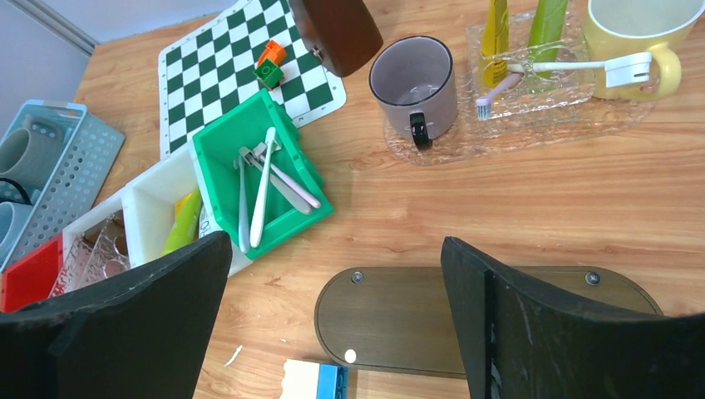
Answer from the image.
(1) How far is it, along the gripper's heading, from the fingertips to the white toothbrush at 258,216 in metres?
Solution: 0.171
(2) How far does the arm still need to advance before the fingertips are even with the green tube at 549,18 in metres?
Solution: 0.241
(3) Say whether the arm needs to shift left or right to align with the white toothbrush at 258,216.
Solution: left
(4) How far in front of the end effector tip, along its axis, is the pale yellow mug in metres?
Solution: 0.274
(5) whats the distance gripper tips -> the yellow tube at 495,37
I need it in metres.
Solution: 0.286
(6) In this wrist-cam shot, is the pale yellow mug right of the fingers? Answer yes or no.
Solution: yes
